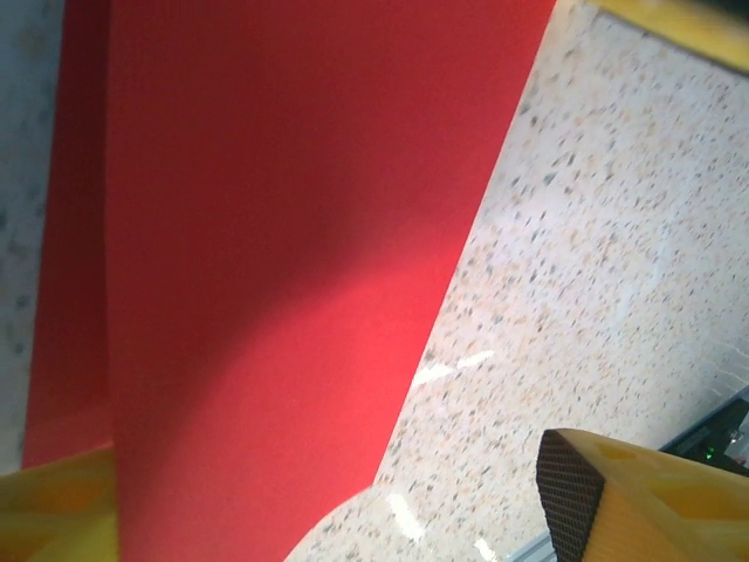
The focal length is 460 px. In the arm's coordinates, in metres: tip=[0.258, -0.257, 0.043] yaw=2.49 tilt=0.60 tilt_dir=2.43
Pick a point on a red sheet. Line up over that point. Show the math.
Red sheet: pixel (302, 149)
Going straight down, the gripper lands at: (314, 368)
Error right in the image ≈ 0.002 m
Error up in the image ≈ 0.054 m
Image right, in the arm's axes = (cos(yaw), sin(yaw)) = (cos(2.49), sin(2.49)) = (-0.795, 0.606)
Image up, in the arm's axes = (-sin(yaw), cos(yaw)) = (-0.606, -0.795)
Move = error right * image right + error up * image up = 0.002 * (-0.795, 0.606) + 0.054 * (-0.606, -0.795) = (-0.034, -0.042) m
Goal = tip + move = (0.258, -0.257) + (-0.034, -0.042) = (0.224, -0.299) m
Distance to move = sqrt((-0.034)^2 + (-0.042)^2) = 0.054 m
Lined up to begin with (within 0.02 m)? 0.054 >= 0.02, so no
